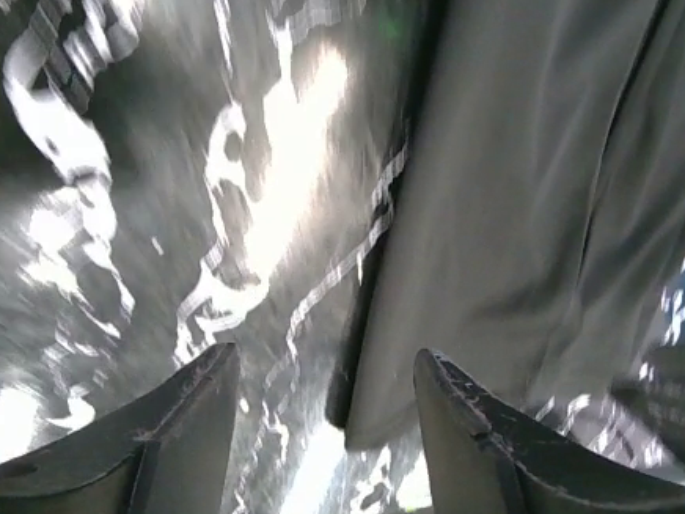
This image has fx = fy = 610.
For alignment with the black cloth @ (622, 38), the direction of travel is right.
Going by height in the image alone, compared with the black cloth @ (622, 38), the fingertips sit lower.
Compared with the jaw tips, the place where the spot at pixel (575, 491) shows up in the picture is lower.
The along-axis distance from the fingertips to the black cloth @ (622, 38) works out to 14.8cm.
